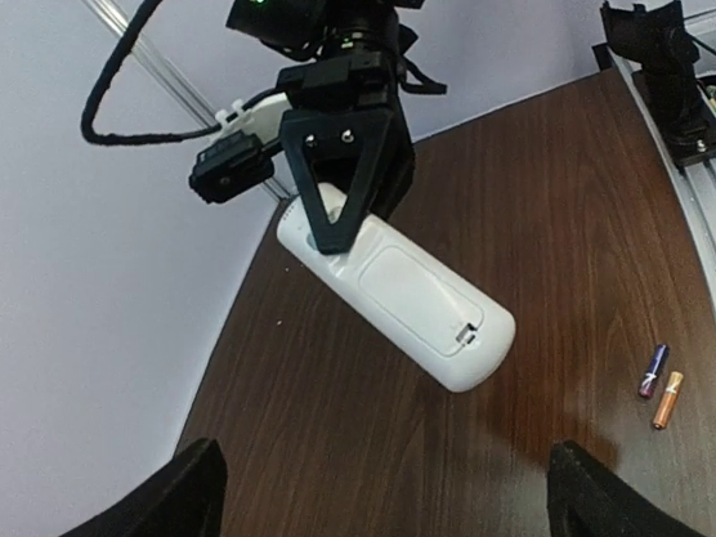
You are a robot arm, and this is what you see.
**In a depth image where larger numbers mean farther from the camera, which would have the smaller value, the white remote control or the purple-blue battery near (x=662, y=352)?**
the white remote control

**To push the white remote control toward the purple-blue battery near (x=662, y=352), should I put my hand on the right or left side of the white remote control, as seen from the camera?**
left

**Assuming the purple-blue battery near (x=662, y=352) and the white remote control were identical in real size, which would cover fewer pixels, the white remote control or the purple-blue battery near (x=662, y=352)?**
the purple-blue battery

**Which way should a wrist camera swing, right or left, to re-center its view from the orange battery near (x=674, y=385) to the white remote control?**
left

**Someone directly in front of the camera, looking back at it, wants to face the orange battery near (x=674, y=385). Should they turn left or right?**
left

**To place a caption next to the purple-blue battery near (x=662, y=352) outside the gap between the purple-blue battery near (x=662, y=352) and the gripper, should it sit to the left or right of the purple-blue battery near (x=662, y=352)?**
right

